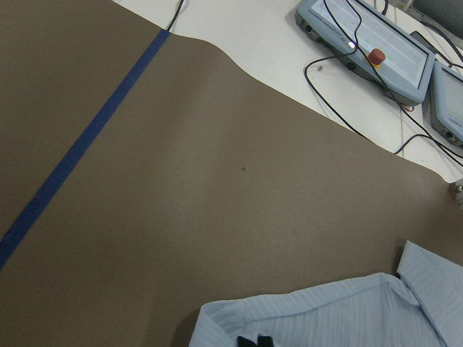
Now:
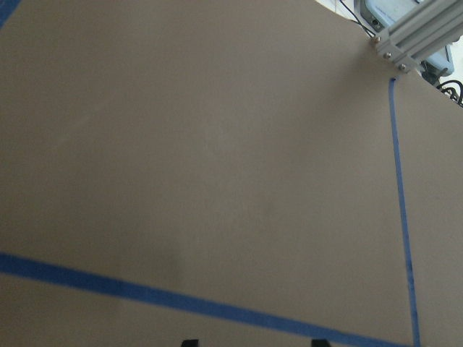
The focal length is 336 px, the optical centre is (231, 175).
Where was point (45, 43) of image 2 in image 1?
[48, 285]
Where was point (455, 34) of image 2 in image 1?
out of view
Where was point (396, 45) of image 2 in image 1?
out of view
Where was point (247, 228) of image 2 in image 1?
out of view
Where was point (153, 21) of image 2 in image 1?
[182, 224]
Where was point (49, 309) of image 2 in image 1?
out of view
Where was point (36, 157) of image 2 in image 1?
out of view
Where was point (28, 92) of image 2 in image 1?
out of view
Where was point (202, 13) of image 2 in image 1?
[242, 199]
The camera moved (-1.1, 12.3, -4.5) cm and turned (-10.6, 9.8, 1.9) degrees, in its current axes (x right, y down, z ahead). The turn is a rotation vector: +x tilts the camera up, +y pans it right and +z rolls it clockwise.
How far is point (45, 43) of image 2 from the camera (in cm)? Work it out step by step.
Same point in image 1: (48, 285)
Lens distortion: small
Corrected for the turn = (48, 285) rotated by (10.6, -9.8, -1.9) degrees = (-21, 235)
Parallax in y = 235 - 43 = 192 px
Pixels from centre = 235 - 175 = 60 px
Depth = (focal length * move down - pixels from centre * move ahead) / parallax = (336 * 12.3 - 60 * (-4.5)) / 192 = (4132.8 - (-270)) / 192 = 4402.8 / 192 = 22.9 cm
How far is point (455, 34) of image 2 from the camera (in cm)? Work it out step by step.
Same point in image 1: out of view, so can't triangulate
Depth ≈ 41.8 cm
